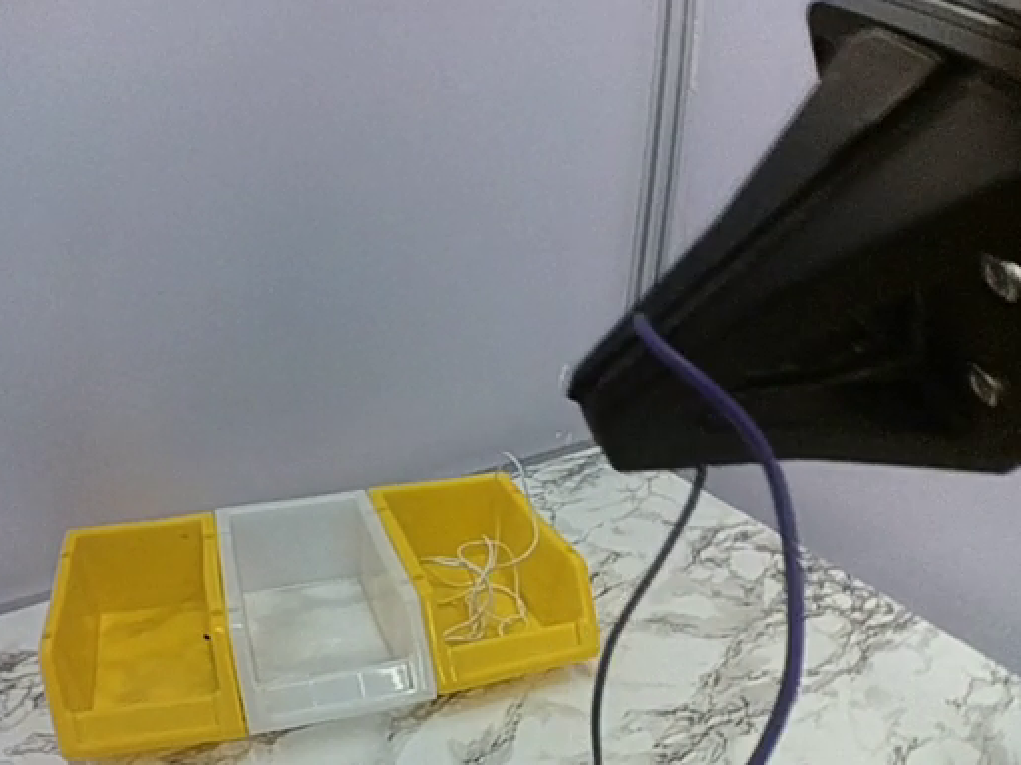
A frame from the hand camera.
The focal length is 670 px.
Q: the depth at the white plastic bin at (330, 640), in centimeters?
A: approx. 48.1 centimeters
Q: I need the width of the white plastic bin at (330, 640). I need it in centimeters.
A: approx. 11.7 centimeters
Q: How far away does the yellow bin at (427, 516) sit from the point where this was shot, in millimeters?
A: approx. 550 millimeters
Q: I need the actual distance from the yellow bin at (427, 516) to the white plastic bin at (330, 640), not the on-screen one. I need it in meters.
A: approx. 0.131 meters
